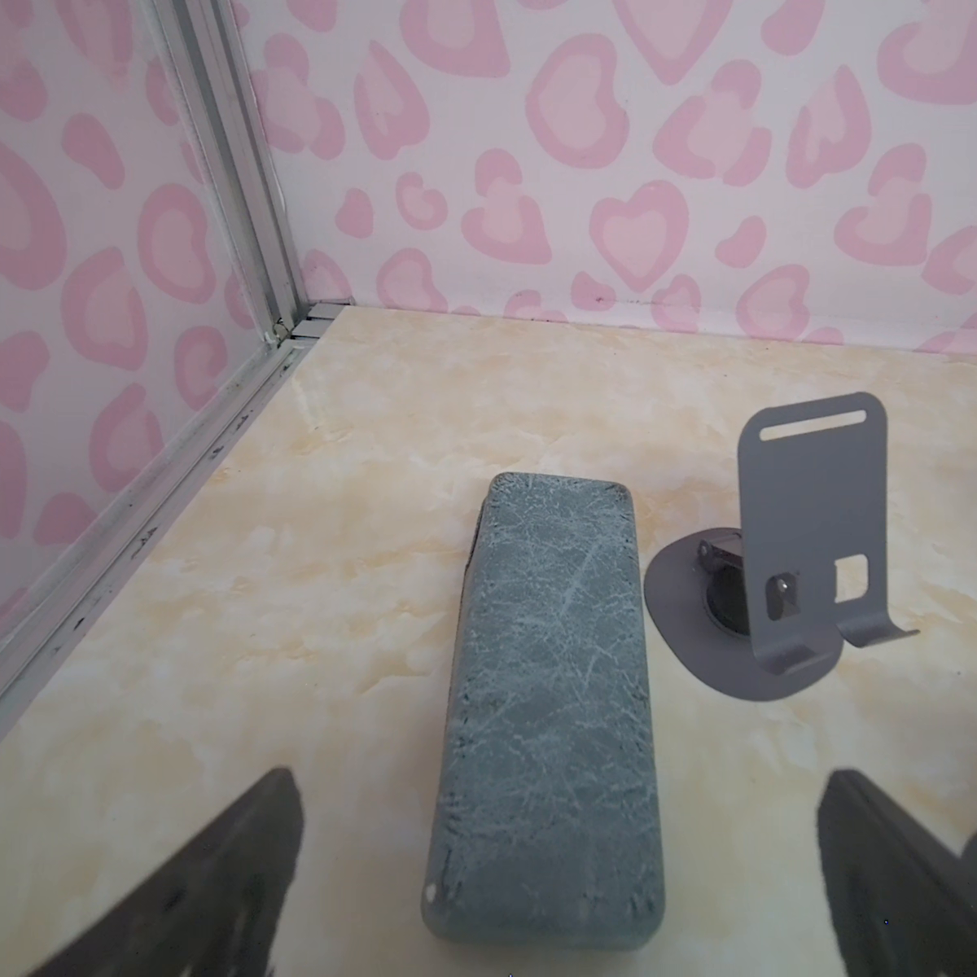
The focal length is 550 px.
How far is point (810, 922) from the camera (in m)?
0.167
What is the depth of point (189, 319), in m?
0.390
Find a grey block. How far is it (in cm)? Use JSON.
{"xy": [543, 856], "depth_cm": 15.0}
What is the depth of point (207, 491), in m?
0.287
